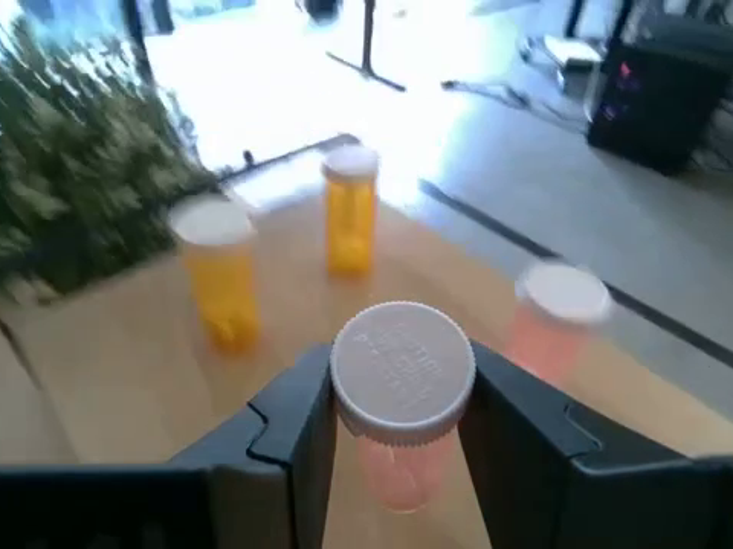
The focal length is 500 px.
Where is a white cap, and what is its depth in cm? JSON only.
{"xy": [402, 360], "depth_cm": 8.9}
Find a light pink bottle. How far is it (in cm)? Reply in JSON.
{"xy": [565, 299], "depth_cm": 15.2}
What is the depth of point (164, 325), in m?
0.217
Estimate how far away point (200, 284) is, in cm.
18.5
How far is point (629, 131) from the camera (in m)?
2.305
